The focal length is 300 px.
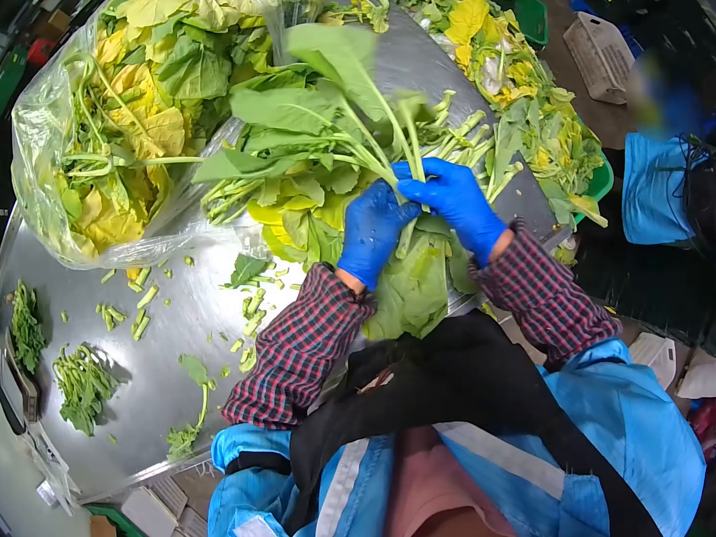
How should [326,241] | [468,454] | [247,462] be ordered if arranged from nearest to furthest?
[468,454], [247,462], [326,241]

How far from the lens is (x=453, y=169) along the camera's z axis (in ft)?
1.000

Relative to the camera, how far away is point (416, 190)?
0.305 metres

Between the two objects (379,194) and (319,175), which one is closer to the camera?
(379,194)

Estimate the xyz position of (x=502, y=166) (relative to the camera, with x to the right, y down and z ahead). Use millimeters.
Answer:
(253, -184, 463)

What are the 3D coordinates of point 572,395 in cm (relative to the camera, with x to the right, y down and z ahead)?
(18.5, 11.0, 19.1)

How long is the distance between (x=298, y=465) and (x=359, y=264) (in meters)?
0.209

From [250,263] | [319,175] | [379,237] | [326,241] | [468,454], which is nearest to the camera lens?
[468,454]

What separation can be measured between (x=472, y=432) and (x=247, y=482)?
0.621 feet

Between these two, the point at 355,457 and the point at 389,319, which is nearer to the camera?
the point at 355,457

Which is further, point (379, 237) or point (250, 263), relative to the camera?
point (250, 263)

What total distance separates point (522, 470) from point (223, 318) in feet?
1.825

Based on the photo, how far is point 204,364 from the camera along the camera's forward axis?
0.546m

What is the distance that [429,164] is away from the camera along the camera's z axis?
0.315 metres

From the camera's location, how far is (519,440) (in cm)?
15.6

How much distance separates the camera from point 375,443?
0.181 meters

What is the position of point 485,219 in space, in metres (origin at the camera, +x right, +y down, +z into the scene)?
(0.132, -0.052, 0.289)

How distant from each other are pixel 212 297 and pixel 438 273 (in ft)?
1.408

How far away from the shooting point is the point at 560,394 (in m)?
0.207

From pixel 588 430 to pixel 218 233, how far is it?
53.0 centimetres

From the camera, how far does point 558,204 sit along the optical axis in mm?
536

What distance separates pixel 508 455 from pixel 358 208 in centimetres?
27.2

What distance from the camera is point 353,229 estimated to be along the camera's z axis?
0.324 meters
